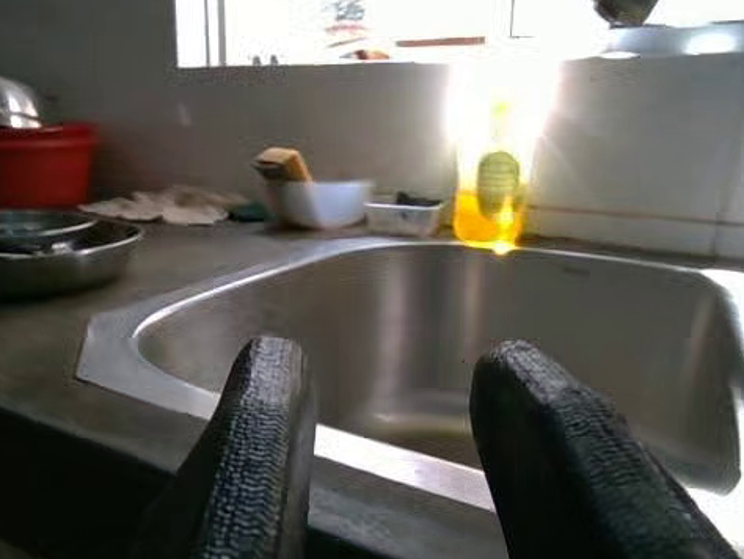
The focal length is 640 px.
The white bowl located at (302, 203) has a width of 0.05 m.
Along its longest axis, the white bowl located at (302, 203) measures 0.11 m.
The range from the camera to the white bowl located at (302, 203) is 0.70 m.
